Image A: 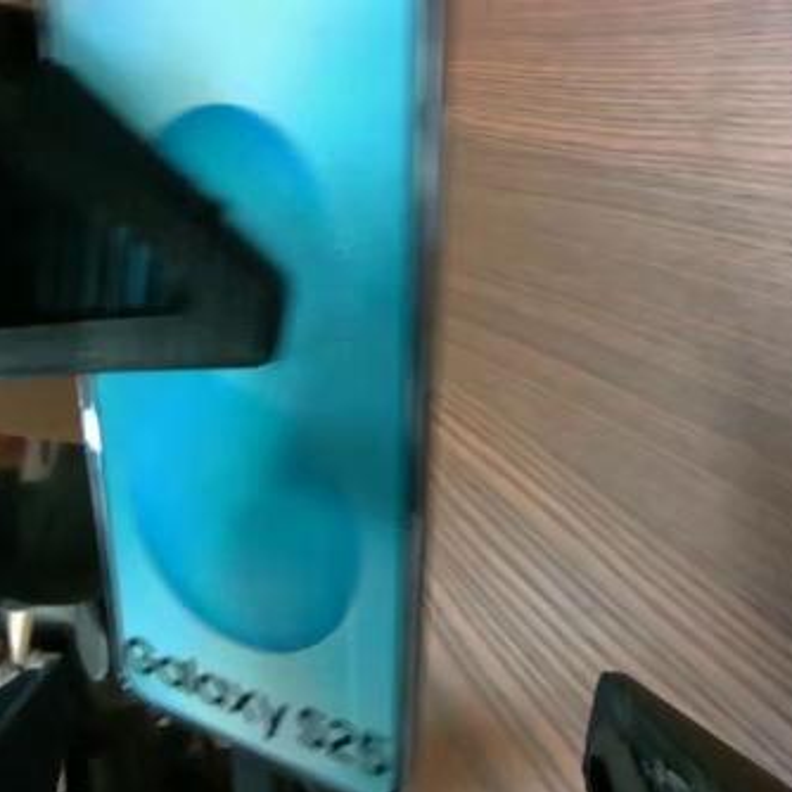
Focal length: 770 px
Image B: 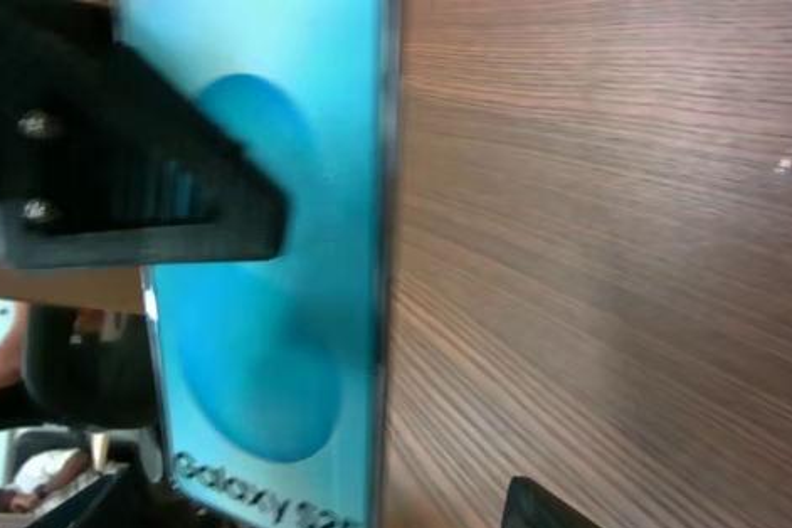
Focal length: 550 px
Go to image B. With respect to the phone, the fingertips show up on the right side of the frame.
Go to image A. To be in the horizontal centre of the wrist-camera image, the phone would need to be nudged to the right.
